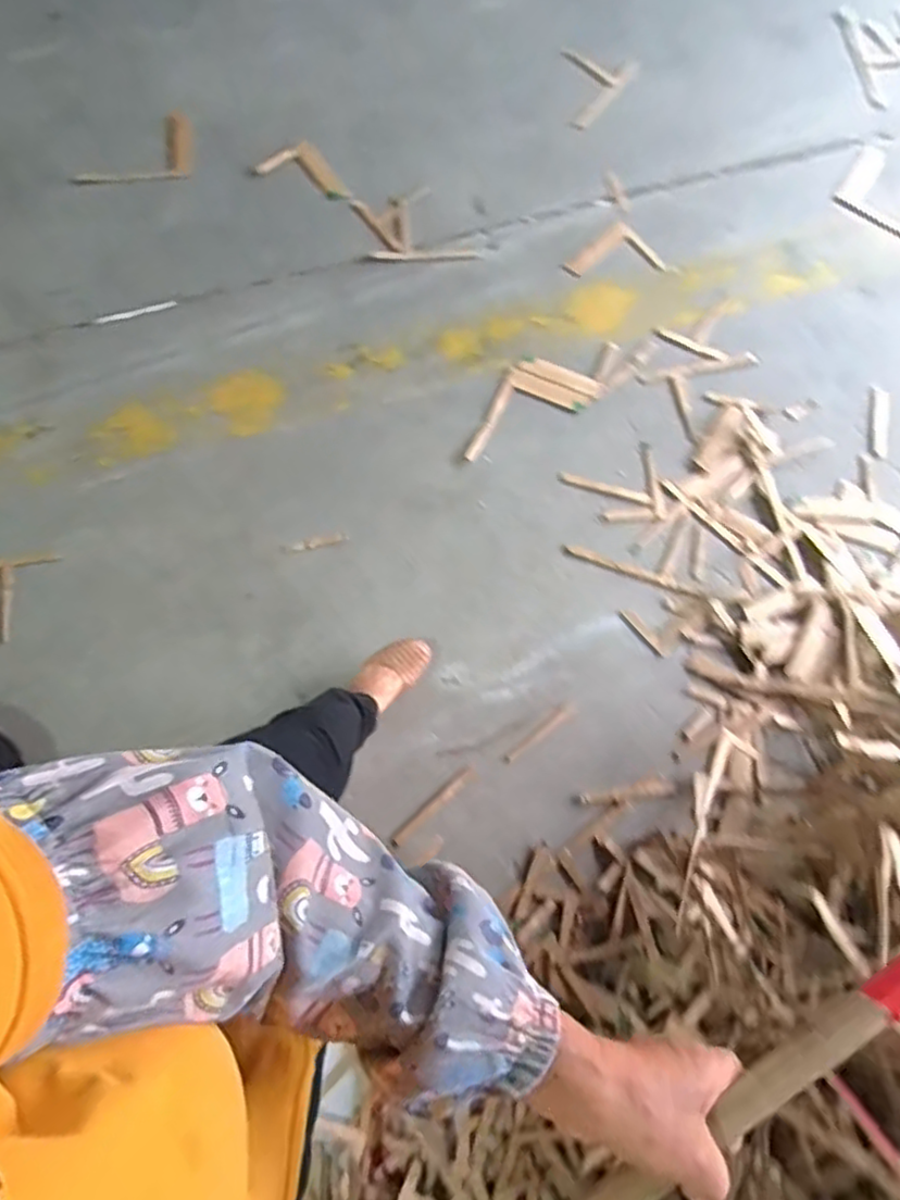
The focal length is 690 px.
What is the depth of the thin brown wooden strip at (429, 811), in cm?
123.0
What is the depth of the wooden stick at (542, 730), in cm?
125.7
